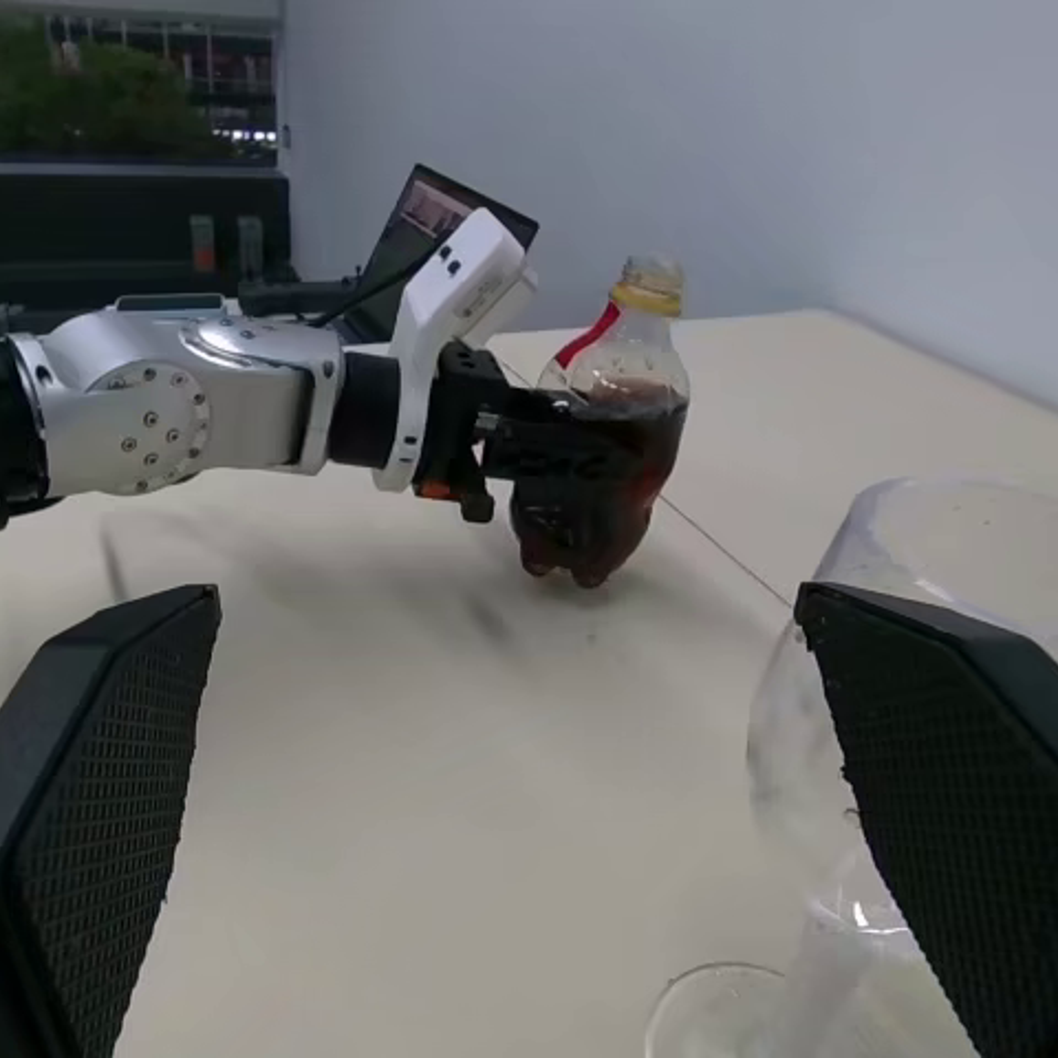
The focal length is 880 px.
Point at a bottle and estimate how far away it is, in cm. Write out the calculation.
Position in the image: (620, 375)
Edges: (572, 573), (645, 257)
Apparent size = √((645 − 572)² + (573 − 257)²) = 324 px
Physical size ≈ 14.3 cm
Distance from the camera = focal length × physical size / apparent size = 880 × 14.3 / 324 = 38.8 cm
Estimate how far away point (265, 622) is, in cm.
39.5
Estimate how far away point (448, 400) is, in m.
0.351
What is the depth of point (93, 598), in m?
0.402
